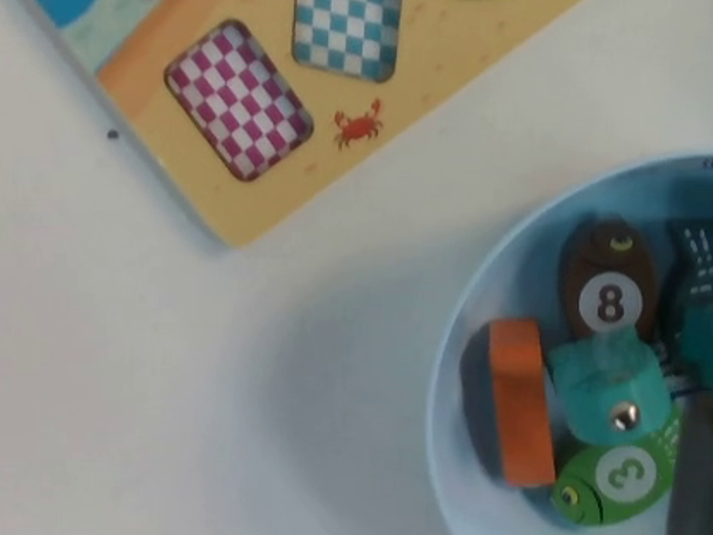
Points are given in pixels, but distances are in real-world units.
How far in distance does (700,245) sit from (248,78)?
11.5 cm

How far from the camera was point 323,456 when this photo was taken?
28.0 centimetres

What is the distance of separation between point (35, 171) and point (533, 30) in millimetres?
130

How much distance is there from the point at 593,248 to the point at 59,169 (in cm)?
13.5

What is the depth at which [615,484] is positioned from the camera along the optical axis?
0.25 metres

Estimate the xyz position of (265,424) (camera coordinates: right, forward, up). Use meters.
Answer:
(-0.024, 0.279, -0.042)

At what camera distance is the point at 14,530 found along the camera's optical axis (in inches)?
11.44

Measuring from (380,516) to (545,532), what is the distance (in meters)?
0.04

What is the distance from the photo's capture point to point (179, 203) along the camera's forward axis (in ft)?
0.88

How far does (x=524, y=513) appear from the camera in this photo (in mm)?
267

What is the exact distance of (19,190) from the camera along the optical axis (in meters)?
0.27

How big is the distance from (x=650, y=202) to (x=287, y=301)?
0.308ft

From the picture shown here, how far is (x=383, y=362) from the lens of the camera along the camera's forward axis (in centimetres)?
27.2

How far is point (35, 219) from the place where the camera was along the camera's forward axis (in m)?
0.27

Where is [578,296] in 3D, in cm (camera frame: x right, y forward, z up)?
(5.2, 24.6, -0.7)

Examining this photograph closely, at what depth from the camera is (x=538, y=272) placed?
0.849 feet

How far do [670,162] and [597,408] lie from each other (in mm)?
56

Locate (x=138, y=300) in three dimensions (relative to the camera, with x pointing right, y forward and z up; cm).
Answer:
(-5.7, 27.4, -0.8)
